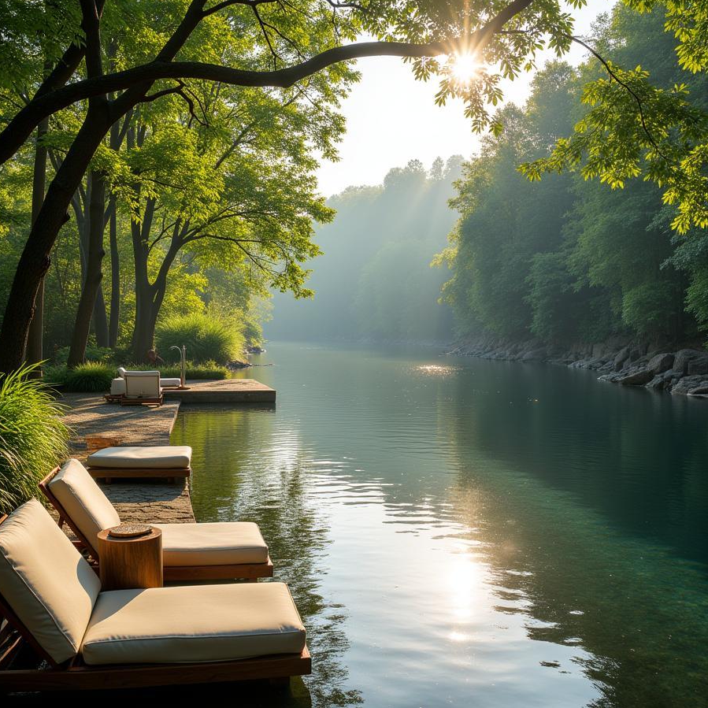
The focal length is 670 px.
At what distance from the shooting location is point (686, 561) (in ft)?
24.4

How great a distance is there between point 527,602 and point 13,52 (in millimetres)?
8567

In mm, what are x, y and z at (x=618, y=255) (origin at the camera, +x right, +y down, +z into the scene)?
(12951, -4823, 32853)

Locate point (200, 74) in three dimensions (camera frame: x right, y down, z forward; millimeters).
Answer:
(-1642, -2988, 7077)

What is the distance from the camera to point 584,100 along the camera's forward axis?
9.86 meters

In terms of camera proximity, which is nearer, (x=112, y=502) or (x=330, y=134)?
(x=112, y=502)

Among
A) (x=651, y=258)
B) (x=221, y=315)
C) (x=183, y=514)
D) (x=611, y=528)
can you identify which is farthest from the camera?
(x=221, y=315)

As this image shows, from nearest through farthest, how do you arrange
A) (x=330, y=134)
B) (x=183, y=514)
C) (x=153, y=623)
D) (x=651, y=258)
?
(x=153, y=623), (x=183, y=514), (x=330, y=134), (x=651, y=258)

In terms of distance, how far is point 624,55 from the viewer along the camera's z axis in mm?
32630

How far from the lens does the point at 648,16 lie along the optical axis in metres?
31.1

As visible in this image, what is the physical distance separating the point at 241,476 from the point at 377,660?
592 cm

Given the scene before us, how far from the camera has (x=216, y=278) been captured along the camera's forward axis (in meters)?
45.5

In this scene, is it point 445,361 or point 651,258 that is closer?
point 651,258

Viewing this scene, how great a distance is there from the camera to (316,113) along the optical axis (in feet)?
76.3

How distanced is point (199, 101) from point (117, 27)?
1560 mm

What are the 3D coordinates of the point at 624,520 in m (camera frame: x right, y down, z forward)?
(3.58, 2.21, 8.94)

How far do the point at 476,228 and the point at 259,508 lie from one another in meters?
46.6

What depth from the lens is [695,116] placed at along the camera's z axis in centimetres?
854

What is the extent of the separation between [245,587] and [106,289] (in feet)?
95.7

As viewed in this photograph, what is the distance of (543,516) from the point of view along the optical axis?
9.07 m

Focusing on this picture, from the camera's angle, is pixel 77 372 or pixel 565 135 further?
pixel 565 135

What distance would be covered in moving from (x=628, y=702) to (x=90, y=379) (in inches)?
650

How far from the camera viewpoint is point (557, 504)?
9676mm
